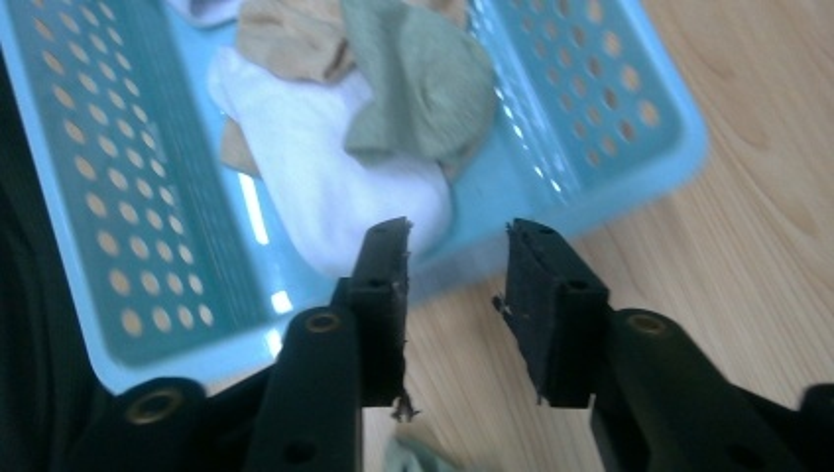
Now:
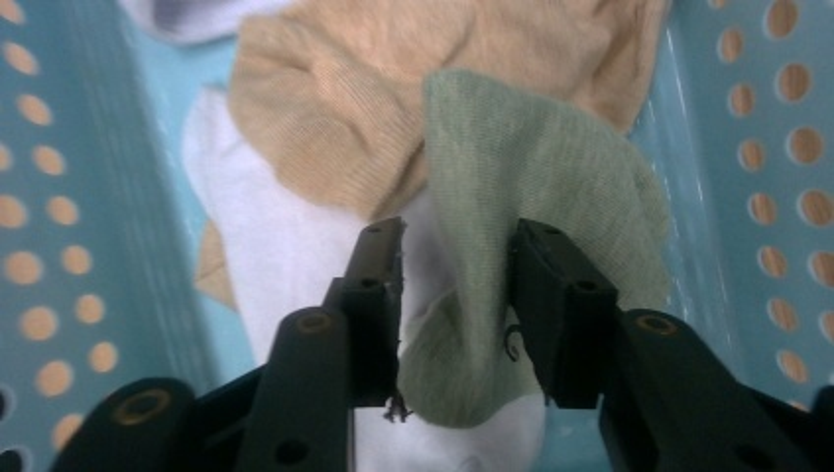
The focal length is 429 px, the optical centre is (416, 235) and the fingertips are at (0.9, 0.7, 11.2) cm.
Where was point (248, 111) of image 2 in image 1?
[249, 42]
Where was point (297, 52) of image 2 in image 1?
[273, 13]
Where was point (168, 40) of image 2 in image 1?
[195, 23]
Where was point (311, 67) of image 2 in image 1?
[282, 22]
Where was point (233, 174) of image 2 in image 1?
[240, 80]
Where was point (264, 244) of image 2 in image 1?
[264, 116]
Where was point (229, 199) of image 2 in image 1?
[239, 94]
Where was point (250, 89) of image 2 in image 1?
[249, 33]
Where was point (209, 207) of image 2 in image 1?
[227, 109]
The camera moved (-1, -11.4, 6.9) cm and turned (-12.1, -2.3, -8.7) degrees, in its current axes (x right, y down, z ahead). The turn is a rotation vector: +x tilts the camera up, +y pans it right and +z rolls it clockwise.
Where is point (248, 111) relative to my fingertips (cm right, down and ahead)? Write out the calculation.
In image 1: (249, 42)
Lens distortion: small
With the camera's turn undone = (249, 42) rotated by (12.1, 2.3, 8.7) degrees = (289, -102)
Disparity in y = -102 - 111 = -213 px
Pixels from centre = -102 - 235 = -337 px
Depth = (focal length * move down - pixels from centre * move ahead) / disparity = (429 * (-11.4) - (-337) * 6.9) / (-213) = (-4890.6 - (-2325.3)) / (-213) = -2565.3 / (-213) = 12.0 cm
Right of the camera = (x - centre x) * depth / focal length = (248 - 416) * 12.0 / 429 = -4.7 cm
Down from the camera = (y - centre y) * depth / focal length = (111 - 235) * 12.0 / 429 = -3.5 cm
From the fingertips = (right, down, depth) - fingertips = (-4.7, -3.5, 12.0) - (0.9, 0.7, 11.2) = (-5.6, -4.2, 0.8) cm
Between the fingers? no
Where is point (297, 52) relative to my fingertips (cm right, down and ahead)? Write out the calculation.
In image 1: (273, 13)
Lens distortion: small
With the camera's turn undone = (273, 13) rotated by (12.1, 2.3, 8.7) degrees = (319, -136)
Disparity in y = -136 - 52 = -188 px
Pixels from centre = -136 - 235 = -371 px
Depth = (focal length * move down - pixels from centre * move ahead) / disparity = (429 * (-11.4) - (-371) * 6.9) / (-188) = (-4890.6 - (-2559.9)) / (-188) = -2330.7 / (-188) = 12.4 cm
Right of the camera = (x - centre x) * depth / focal length = (297 - 416) * 12.4 / 429 = -3.4 cm
Down from the camera = (y - centre y) * depth / focal length = (52 - 235) * 12.4 / 429 = -5.3 cm
From the fingertips = (right, down, depth) - fingertips = (-3.4, -5.3, 12.4) - (0.9, 0.7, 11.2) = (-4.3, -6.0, 1.2) cm
Between the fingers? no
